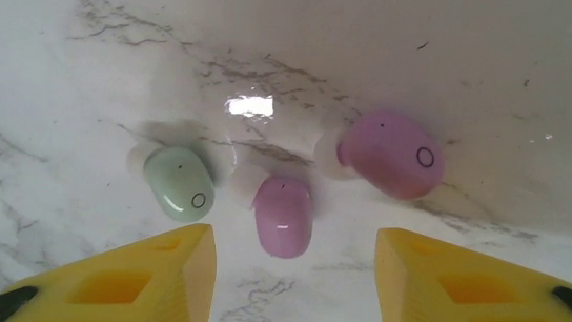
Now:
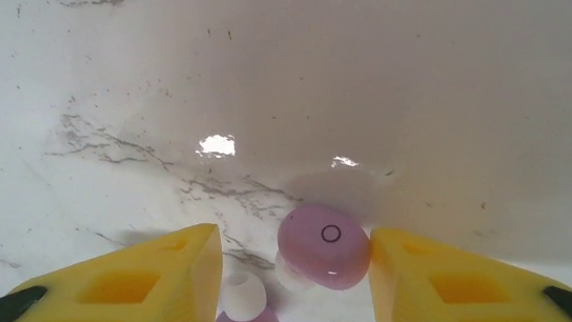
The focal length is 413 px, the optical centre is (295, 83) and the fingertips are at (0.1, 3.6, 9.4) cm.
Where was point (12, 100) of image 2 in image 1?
out of view
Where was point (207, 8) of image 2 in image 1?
out of view
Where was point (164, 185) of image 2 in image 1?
[183, 69]
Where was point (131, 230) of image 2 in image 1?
[152, 121]
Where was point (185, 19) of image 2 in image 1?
out of view
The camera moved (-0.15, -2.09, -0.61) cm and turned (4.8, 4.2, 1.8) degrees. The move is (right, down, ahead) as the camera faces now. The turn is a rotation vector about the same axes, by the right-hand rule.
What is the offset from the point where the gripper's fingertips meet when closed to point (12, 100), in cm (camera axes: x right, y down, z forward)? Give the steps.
Match in image 1: out of view, so can't triangulate
Depth: about 11.1 cm
Right of the camera = (x - centre x) * depth / focal length = (12 - 295) * 11.1 / 413 = -7.6 cm
Down from the camera = (y - centre y) * depth / focal length = (100 - 83) * 11.1 / 413 = 0.5 cm
From the fingertips = (right, down, depth) - fingertips = (-7.6, 0.5, 11.1) - (0.1, 3.6, 9.4) = (-7.7, -3.1, 1.7) cm
Would the fingertips close on that exact spot? no
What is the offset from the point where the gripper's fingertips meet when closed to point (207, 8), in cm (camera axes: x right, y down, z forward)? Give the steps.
Match in image 1: out of view, so can't triangulate
Depth: about 8.7 cm
Right of the camera = (x - centre x) * depth / focal length = (207 - 295) * 8.7 / 413 = -1.9 cm
Down from the camera = (y - centre y) * depth / focal length = (8 - 83) * 8.7 / 413 = -1.6 cm
From the fingertips = (right, down, depth) - fingertips = (-1.9, -1.6, 8.7) - (0.1, 3.6, 9.4) = (-2.0, -5.2, -0.7) cm
Would the fingertips close on that exact spot? no
